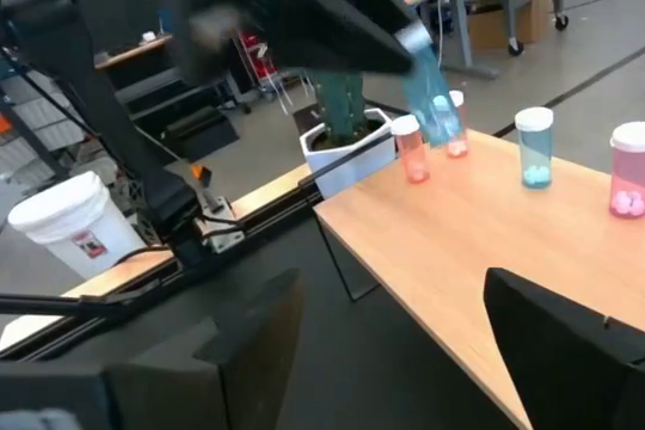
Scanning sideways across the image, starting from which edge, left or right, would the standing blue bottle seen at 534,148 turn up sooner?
Right.
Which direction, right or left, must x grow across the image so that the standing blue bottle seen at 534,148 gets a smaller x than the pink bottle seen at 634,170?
Right.
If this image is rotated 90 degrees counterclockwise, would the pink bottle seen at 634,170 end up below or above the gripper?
Above.
